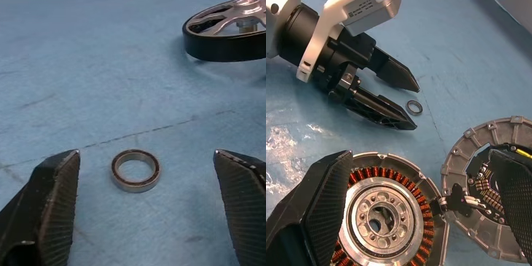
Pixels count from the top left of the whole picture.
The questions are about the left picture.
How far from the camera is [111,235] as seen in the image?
97 millimetres

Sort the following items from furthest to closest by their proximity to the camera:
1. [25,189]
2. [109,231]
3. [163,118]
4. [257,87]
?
[257,87]
[163,118]
[109,231]
[25,189]

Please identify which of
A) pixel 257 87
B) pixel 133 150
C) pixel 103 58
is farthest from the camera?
pixel 103 58

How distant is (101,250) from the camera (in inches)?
3.66

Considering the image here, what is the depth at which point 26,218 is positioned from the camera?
0.066 m

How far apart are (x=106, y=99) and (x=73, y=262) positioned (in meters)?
0.092

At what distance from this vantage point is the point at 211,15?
19.9 cm

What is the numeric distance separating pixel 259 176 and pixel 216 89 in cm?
9.7

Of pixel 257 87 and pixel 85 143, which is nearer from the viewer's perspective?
pixel 85 143

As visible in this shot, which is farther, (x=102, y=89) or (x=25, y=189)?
(x=102, y=89)

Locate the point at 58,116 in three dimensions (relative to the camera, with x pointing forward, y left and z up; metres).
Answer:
(0.147, 0.039, 0.009)

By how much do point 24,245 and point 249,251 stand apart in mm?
63

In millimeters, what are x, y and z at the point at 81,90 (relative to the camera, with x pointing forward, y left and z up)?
(165, 30, 25)

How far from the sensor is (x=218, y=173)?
113mm

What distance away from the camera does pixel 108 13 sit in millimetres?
260

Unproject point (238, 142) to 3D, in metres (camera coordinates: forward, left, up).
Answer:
(0.134, -0.049, -0.004)

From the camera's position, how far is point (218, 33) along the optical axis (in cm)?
17.5

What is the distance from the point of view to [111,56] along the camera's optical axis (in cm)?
19.6

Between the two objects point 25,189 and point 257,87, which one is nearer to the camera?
point 25,189

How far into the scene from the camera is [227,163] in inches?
4.07

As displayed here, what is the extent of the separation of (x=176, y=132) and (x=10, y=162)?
78 mm

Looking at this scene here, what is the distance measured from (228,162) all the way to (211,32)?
0.105 meters

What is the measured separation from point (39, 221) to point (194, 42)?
15.2 centimetres
